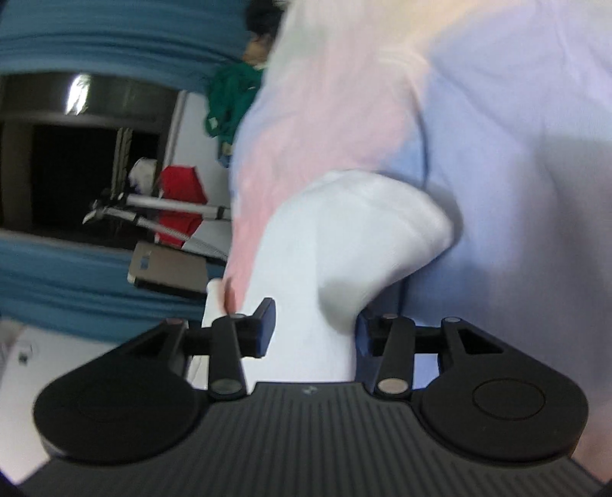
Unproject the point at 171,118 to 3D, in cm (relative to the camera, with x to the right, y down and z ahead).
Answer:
(-86.2, -74.6, 150.0)

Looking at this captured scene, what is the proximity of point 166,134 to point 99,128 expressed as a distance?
0.523 metres

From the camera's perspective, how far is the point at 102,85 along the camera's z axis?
1.253m

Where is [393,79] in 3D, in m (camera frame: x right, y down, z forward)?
(0.086, -0.168, 0.257)

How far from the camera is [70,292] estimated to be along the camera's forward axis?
1522 mm

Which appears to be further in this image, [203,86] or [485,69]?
[203,86]

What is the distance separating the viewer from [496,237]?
0.501ft

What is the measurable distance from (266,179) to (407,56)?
0.993 ft

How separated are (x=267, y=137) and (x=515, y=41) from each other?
406 millimetres

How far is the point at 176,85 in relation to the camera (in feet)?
4.322

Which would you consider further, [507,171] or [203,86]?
[203,86]

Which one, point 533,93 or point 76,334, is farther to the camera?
point 76,334

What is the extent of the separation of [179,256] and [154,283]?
30.9 cm

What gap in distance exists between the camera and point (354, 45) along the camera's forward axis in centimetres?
31.9

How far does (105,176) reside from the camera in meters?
1.615

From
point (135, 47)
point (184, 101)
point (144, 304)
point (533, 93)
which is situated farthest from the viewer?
point (144, 304)

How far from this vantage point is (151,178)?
2.023 metres

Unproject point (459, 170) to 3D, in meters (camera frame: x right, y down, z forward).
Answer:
(0.108, -0.050, 0.182)

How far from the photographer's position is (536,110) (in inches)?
4.83

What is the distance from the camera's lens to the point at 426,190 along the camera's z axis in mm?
210

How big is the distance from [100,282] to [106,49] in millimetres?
1543

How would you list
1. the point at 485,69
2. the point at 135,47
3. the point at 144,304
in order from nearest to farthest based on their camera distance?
the point at 485,69
the point at 135,47
the point at 144,304
